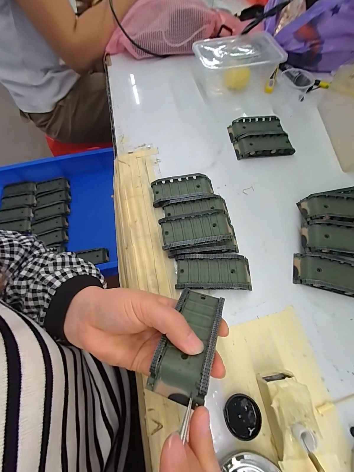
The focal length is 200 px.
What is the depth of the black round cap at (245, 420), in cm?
20.7
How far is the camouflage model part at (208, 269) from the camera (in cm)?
26.6
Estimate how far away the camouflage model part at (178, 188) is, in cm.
32.3
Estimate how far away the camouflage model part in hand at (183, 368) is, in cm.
17.6
